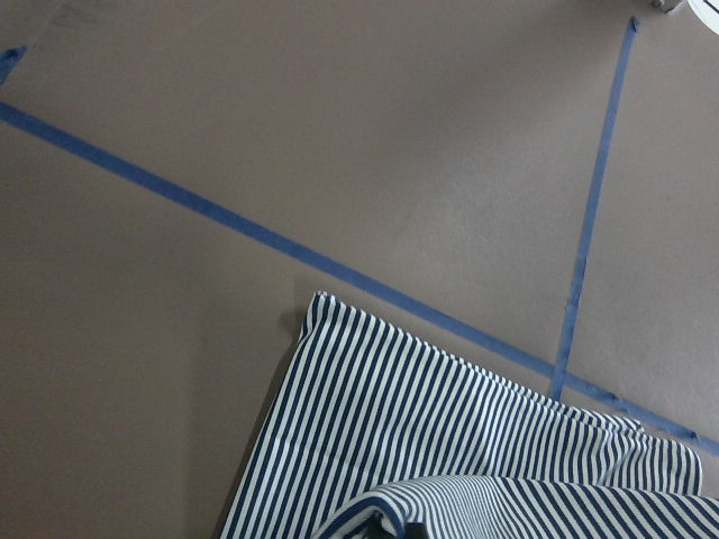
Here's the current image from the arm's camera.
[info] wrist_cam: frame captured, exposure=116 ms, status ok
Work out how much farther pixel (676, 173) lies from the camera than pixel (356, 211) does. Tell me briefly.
Around 11.2 cm, I think.

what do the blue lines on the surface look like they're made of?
blue masking or painter's tape

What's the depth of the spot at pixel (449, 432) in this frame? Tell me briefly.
Somewhere near 32.8 cm.

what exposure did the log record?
the log recorded an exposure of 116 ms.

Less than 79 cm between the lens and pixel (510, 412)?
yes

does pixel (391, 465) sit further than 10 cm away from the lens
yes

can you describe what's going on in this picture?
a piece of striped navy and white fabric lies partly folded on a plain brownish surface. strips of blue tape run across the surface and meet near the fabric. a bit of something white and something metallic peeks in at the top right corner.

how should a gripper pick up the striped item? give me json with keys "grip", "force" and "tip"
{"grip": "pinch a loose fold or edge of the fabric", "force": "light to moderate", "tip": "lift slowly so it doesn't slip or bunch up"}

